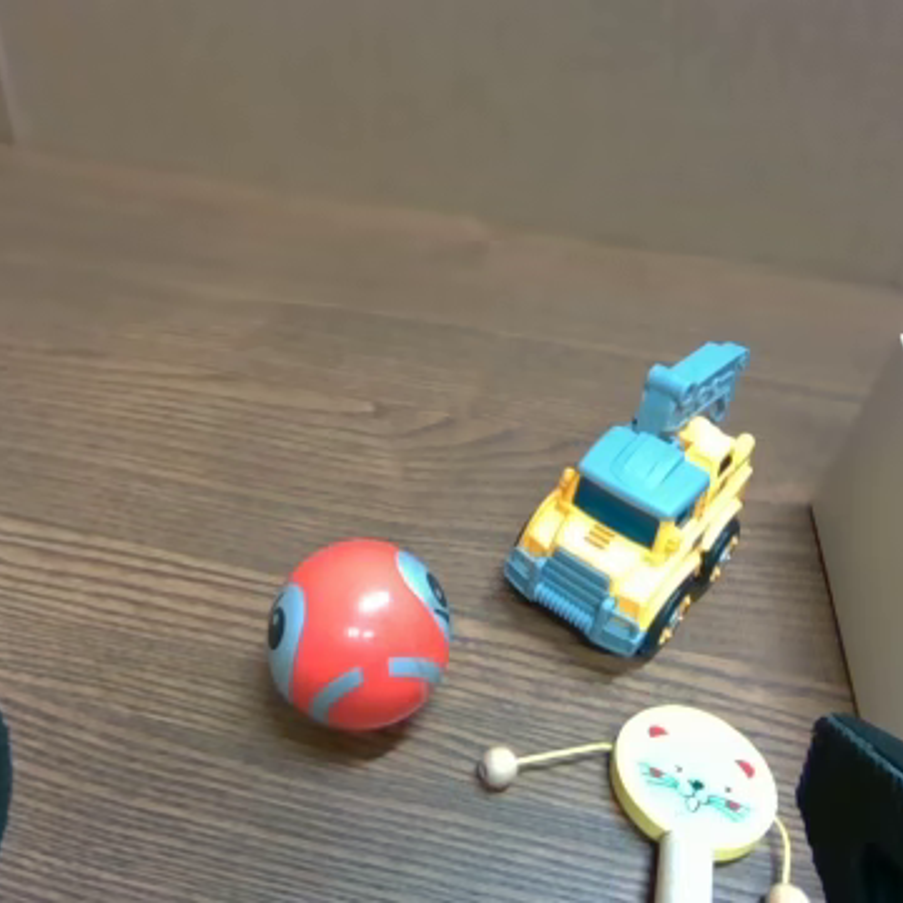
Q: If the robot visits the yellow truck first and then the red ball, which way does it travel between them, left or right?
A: left
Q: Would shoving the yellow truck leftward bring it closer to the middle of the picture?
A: yes
